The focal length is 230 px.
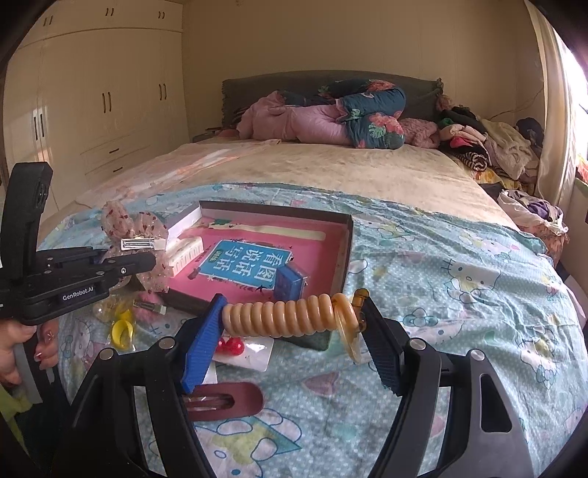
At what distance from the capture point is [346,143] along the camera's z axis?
44.62 inches

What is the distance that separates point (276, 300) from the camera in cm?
25.0

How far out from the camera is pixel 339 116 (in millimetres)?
1129

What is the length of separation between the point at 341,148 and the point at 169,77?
8.222 feet

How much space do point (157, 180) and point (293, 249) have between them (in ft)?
2.280

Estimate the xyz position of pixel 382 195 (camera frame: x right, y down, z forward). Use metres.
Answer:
(0.229, -0.115, 0.531)

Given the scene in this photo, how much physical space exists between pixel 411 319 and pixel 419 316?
0.012 meters

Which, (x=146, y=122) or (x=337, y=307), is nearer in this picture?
(x=337, y=307)

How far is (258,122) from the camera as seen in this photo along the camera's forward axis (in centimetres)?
138.6

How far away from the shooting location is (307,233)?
37.5 cm

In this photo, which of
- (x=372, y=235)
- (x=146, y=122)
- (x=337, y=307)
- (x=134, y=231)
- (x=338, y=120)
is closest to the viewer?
(x=337, y=307)

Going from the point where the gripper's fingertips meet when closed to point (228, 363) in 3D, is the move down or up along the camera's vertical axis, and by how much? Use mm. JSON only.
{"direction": "down", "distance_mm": 72}

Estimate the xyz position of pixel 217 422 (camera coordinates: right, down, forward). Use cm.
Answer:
(-6.4, 15.5, 13.9)

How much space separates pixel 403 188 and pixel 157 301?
0.640m

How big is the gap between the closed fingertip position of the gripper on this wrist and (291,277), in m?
0.097

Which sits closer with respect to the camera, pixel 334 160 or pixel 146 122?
pixel 334 160

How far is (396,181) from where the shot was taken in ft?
2.086

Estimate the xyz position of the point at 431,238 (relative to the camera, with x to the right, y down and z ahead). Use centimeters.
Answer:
(25.6, -0.6, 35.7)

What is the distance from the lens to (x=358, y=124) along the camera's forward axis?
42.44 inches

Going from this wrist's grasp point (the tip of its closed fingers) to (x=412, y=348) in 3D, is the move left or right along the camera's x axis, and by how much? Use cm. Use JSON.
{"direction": "right", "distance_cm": 4.4}

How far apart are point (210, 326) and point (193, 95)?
3135mm

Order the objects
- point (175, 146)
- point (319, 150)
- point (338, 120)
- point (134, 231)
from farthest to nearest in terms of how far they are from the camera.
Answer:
1. point (175, 146)
2. point (338, 120)
3. point (319, 150)
4. point (134, 231)

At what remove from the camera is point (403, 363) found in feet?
0.219

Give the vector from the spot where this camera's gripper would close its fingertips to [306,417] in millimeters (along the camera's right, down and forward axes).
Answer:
(11, 111, 18)

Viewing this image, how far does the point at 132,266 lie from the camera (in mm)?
158

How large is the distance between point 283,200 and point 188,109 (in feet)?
9.327
